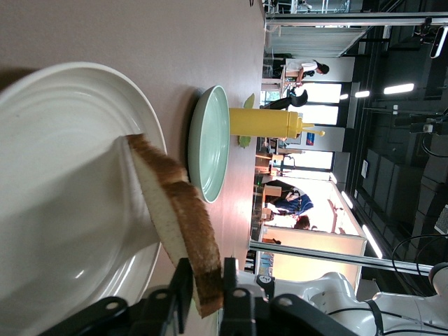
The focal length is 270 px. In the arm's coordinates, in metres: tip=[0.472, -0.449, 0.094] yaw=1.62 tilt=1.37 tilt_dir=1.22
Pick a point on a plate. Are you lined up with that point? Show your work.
Plate: at (80, 243)
Going straight down, the gripper lands at: (80, 252)
Offset right in the picture ≈ 0.002 m
Offset up in the picture ≈ 0.006 m
Picture right, in the arm's axes = (cos(yaw), sin(yaw)) = (cos(1.62), sin(1.62)) = (-0.049, 0.999)
Picture up, in the arm's axes = (-sin(yaw), cos(yaw)) = (-0.999, -0.049)
Move = offset right * picture right + offset up * picture up = 0.002 * (-0.049, 0.999) + 0.006 * (-0.999, -0.049) = (-0.006, 0.002) m
New position = tip + move = (0.472, -0.449) + (-0.006, 0.002) = (0.466, -0.447) m
Distance to move = sqrt((-0.006)^2 + 0.002^2) = 0.006 m
Lined up (within 0.02 m)? 0.006 < 0.02, so yes
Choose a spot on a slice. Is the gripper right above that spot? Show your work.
Slice: at (179, 216)
Going straight down, the gripper lands at: (80, 252)
Offset right in the picture ≈ 0.002 m
Offset up in the picture ≈ 0.040 m
Picture right, in the arm's axes = (cos(yaw), sin(yaw)) = (cos(1.62), sin(1.62)) = (-0.049, 0.999)
Picture up, in the arm's axes = (-sin(yaw), cos(yaw)) = (-0.999, -0.049)
Move = offset right * picture right + offset up * picture up = 0.002 * (-0.049, 0.999) + 0.040 * (-0.999, -0.049) = (-0.040, 0.000) m
New position = tip + move = (0.472, -0.449) + (-0.040, 0.000) = (0.432, -0.449) m
Distance to move = sqrt((-0.040)^2 + 0.000^2) = 0.040 m
Lined up (within 0.02 m)? 0.040 >= 0.02, so no
